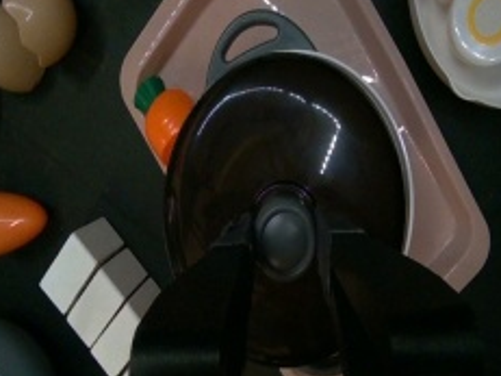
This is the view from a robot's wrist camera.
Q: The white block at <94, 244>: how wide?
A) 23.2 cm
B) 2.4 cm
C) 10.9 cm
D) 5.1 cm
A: B
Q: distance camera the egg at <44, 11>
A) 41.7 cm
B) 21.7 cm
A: B
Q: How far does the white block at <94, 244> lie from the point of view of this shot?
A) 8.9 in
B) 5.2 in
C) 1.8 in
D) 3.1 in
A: A
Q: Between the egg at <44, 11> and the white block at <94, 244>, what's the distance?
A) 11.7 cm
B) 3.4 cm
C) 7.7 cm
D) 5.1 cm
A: A
